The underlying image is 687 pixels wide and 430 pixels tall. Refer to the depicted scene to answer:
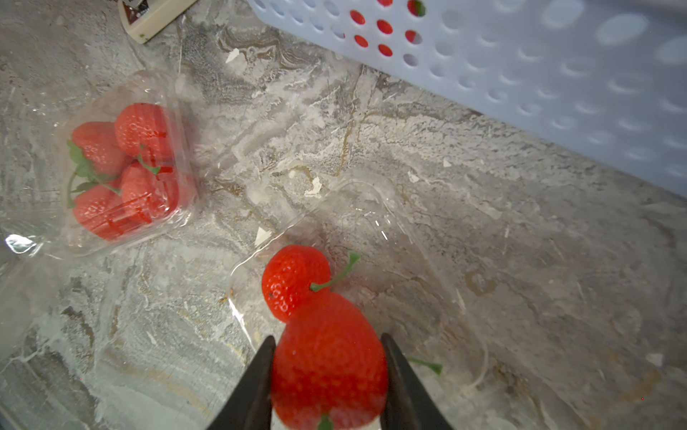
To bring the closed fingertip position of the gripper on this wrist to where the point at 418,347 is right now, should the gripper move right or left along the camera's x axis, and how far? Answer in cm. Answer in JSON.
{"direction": "right", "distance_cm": 4.9}

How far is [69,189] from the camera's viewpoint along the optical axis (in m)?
0.170

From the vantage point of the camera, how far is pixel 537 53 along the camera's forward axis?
9.6cm

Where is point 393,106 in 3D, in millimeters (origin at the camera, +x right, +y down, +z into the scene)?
(40, -62, 151)

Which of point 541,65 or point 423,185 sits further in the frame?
point 423,185

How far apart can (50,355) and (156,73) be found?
9.54 inches

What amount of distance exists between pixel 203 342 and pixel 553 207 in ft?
0.747

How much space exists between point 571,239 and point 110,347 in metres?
0.315

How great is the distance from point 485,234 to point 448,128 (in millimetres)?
60

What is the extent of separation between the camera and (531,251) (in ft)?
0.412

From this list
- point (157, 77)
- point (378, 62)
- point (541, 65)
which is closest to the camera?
point (541, 65)

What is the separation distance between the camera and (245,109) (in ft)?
0.586

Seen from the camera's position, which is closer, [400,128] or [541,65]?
[541,65]

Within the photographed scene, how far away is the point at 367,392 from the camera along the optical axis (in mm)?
69

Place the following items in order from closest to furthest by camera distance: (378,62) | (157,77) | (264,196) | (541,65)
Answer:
(541,65)
(378,62)
(264,196)
(157,77)

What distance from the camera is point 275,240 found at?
0.533 ft

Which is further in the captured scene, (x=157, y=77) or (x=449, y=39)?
(x=157, y=77)

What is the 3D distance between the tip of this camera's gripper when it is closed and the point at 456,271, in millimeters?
82

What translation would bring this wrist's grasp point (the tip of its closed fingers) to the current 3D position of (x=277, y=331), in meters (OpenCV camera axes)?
(-0.035, 0.022, 0.061)

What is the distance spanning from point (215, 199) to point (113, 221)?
6.1cm

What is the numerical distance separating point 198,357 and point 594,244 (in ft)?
0.797

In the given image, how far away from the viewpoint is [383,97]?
153mm

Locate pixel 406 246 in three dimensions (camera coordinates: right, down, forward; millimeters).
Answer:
(45, 19, 141)

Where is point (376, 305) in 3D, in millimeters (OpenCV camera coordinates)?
(28, 52, 142)

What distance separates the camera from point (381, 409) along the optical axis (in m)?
0.072

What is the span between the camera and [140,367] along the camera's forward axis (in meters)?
0.180

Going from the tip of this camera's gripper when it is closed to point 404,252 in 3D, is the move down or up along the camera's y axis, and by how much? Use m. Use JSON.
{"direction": "up", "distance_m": 0.029}
